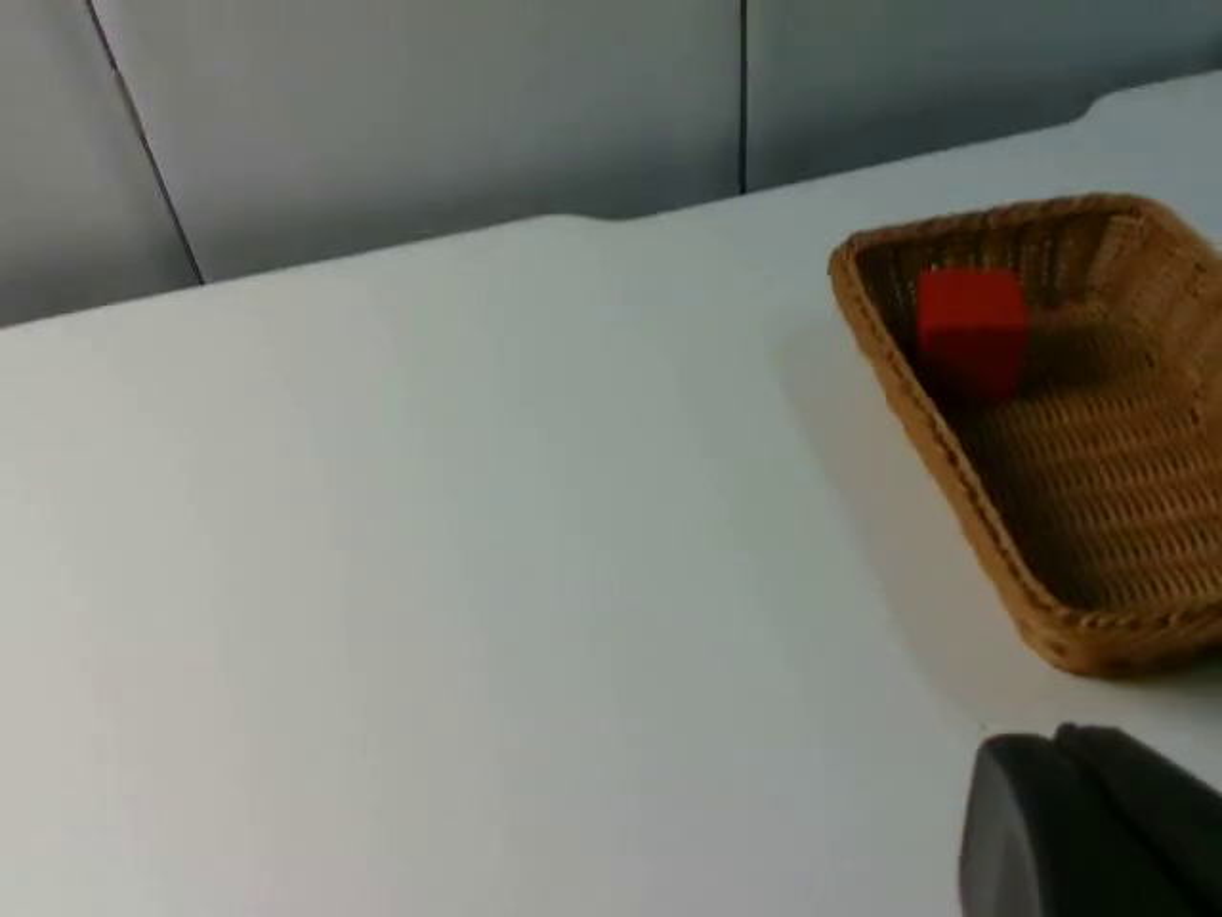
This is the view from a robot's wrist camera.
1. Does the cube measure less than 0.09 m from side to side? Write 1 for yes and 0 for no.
1
